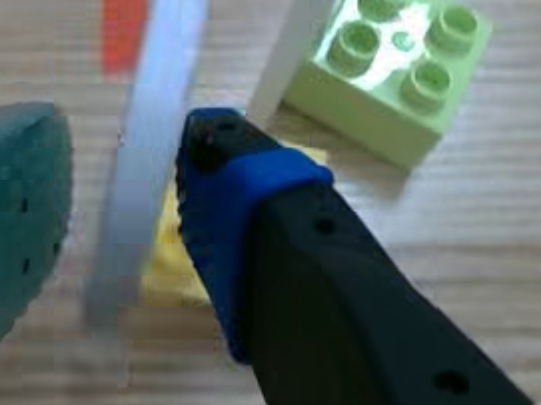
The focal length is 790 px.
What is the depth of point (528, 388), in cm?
15.4
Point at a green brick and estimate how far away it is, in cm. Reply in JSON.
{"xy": [388, 70], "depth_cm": 15.9}
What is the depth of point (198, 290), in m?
0.149
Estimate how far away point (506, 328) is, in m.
0.160
